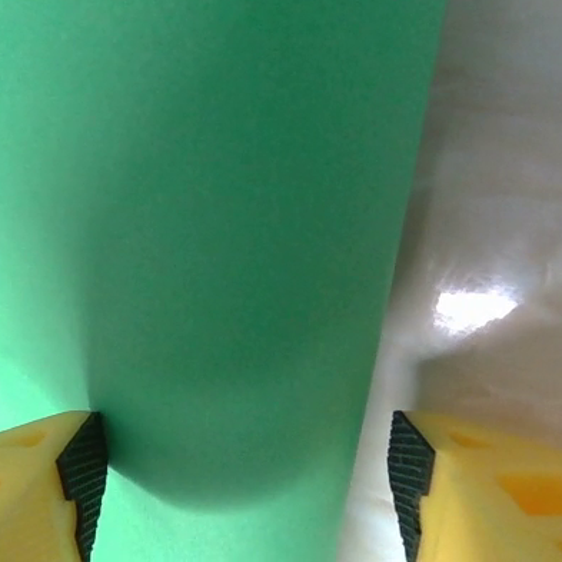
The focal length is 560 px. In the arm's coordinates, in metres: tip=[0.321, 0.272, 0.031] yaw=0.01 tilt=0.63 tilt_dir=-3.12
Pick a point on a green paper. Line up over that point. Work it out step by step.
Green paper: at (135, 96)
Going straight down, the gripper lands at: (248, 437)
Error right in the image ≈ -0.014 m
Error up in the image ≈ 0.055 m
Image right, in the arm's axes = (cos(yaw), sin(yaw)) = (cos(0.01), sin(0.01)) = (1.000, 0.010)
Image up, in the arm's axes = (-sin(yaw), cos(yaw)) = (-0.010, 1.000)
Move = error right × image right + error up × image up = -0.014 × (1.000, 0.010) + 0.055 × (-0.010, 1.000) = (-0.015, 0.055) m
New position = tip + move = (0.321, 0.272) + (-0.015, 0.055) = (0.306, 0.327) m
Distance to move = √((-0.015)² + 0.055²) = 0.057 m
Already lined up (within 0.02 m)? 0.057 ≥ 0.02, so no
